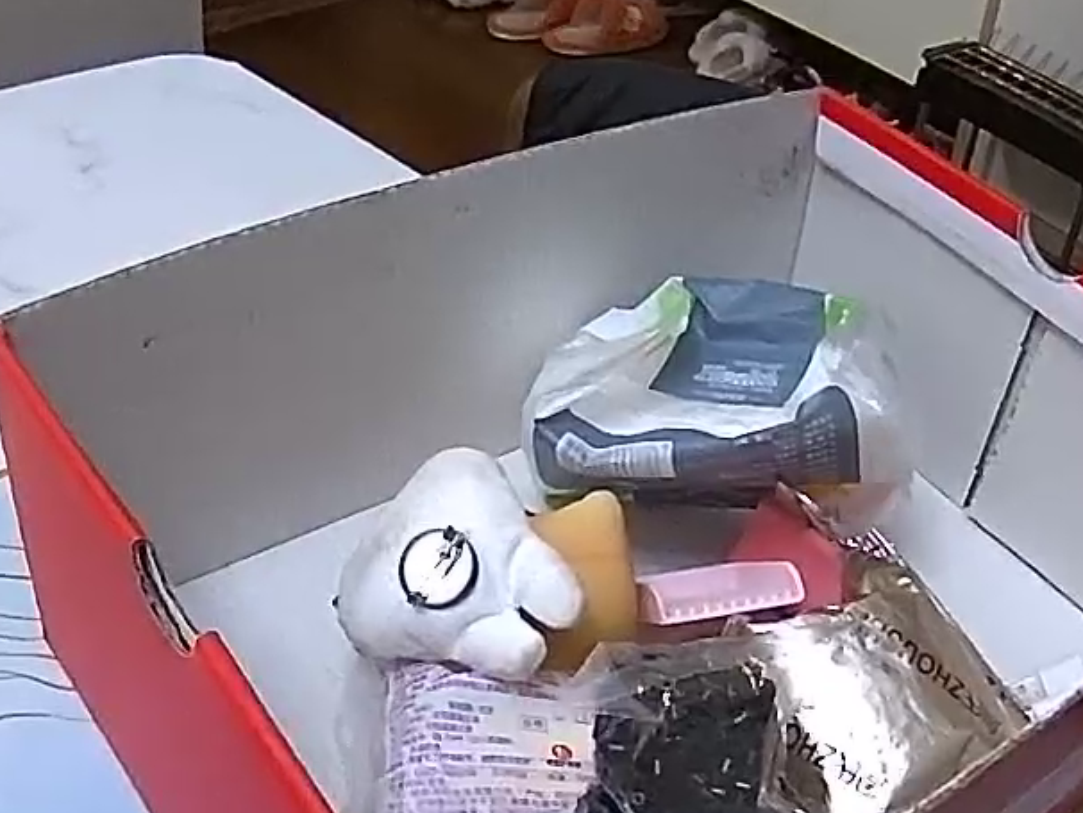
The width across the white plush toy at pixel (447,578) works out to 1.9 in.
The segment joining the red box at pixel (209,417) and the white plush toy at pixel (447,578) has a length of 3.5 in.
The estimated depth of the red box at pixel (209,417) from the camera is 13.9 in.
